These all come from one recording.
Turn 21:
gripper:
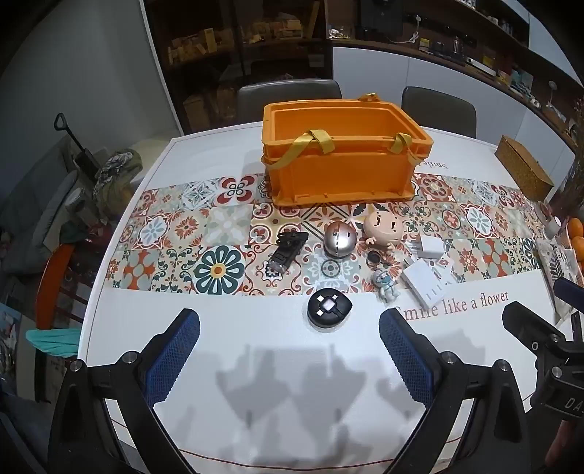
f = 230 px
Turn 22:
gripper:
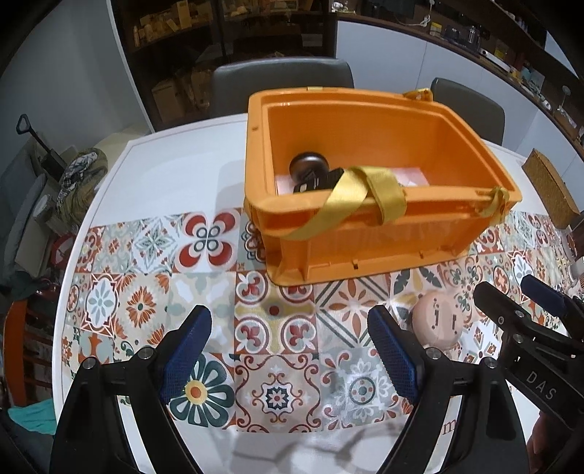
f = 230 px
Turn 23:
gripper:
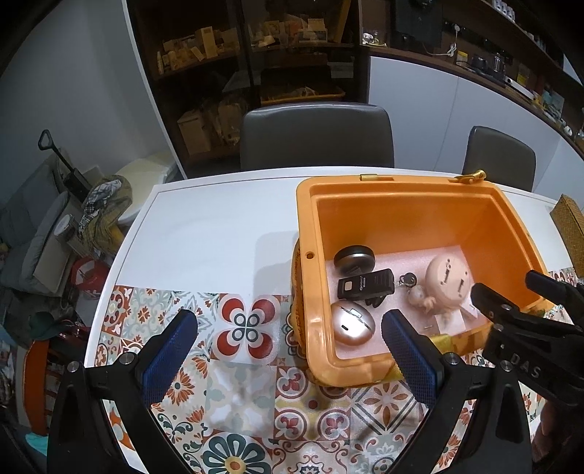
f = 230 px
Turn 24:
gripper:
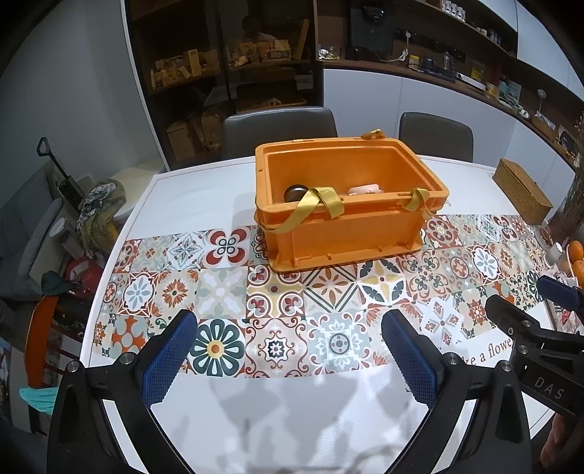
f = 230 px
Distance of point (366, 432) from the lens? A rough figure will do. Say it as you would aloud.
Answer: twenty-one centimetres
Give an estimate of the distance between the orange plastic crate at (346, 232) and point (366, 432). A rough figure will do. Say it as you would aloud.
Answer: thirty centimetres
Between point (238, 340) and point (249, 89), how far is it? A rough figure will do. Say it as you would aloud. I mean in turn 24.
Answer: one hundred thirty-six centimetres
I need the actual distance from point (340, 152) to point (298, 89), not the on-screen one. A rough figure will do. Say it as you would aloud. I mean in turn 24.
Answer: one hundred eighteen centimetres
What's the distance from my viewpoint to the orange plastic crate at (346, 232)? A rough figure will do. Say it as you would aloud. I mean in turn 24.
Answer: thirty-three centimetres
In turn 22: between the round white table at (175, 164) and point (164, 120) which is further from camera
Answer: point (164, 120)
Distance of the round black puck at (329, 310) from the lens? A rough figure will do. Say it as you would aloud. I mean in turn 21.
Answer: twenty-eight centimetres
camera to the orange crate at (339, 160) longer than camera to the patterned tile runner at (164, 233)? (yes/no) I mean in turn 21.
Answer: no
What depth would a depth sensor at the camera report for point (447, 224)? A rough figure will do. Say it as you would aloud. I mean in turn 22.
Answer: nineteen centimetres
